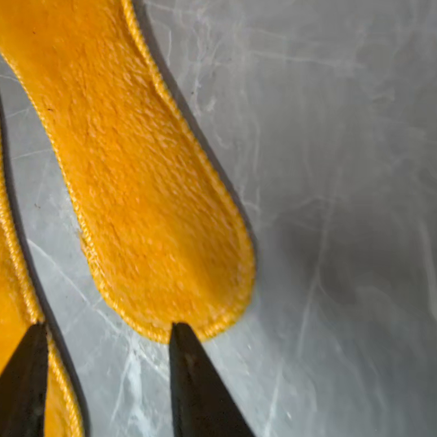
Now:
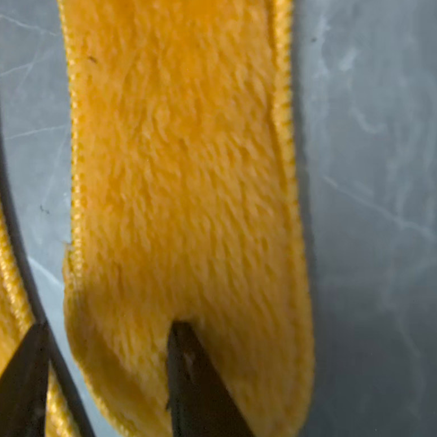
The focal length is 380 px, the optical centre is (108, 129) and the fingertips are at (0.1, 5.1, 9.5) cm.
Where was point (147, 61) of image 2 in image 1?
[77, 96]
